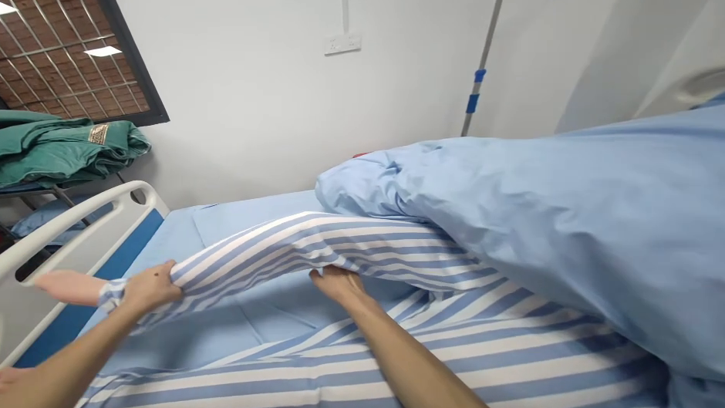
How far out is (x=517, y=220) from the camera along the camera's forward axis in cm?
43.0

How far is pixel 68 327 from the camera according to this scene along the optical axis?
1.003ft

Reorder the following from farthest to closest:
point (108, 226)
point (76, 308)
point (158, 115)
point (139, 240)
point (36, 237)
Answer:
point (158, 115), point (139, 240), point (108, 226), point (76, 308), point (36, 237)

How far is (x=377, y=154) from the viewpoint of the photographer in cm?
73.5

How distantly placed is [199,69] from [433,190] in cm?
127.6

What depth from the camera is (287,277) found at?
0.589 meters

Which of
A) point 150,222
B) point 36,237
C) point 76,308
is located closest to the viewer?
point 36,237

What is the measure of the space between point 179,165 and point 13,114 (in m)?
0.850

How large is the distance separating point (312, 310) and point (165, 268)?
0.326 metres

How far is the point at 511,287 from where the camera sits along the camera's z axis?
51.7cm

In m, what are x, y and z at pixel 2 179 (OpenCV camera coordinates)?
(-1.485, -0.125, 0.500)

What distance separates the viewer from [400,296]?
58.4 cm

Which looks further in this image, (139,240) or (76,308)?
(139,240)

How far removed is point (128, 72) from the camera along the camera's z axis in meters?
1.133

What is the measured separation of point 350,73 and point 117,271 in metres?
1.557

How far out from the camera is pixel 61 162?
1.762 ft

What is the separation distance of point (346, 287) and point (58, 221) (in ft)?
2.122

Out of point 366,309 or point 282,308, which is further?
point 282,308

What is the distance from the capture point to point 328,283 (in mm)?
428

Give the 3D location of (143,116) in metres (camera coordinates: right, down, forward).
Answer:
(-1.141, -0.644, 0.935)

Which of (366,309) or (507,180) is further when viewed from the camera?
(507,180)

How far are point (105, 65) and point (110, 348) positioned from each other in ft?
9.074

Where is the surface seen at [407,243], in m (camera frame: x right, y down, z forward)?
(0.066, 0.089, 0.495)
